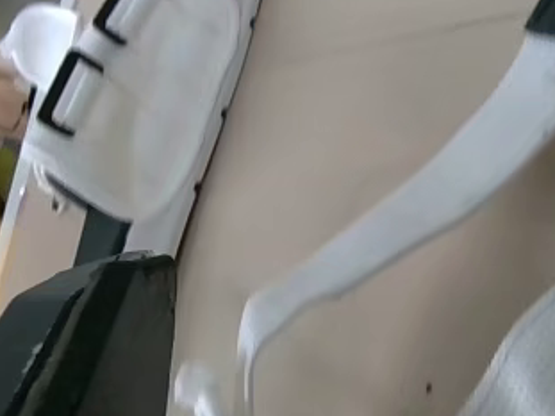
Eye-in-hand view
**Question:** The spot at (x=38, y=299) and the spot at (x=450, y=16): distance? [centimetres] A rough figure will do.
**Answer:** 12

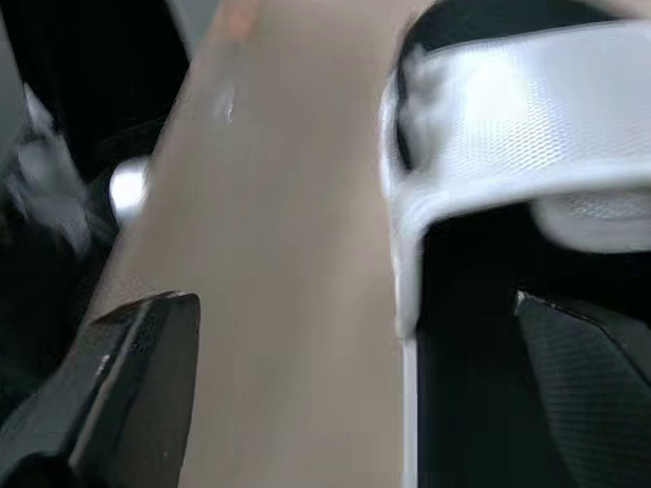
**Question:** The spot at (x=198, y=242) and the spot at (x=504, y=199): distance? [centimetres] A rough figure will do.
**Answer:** 10

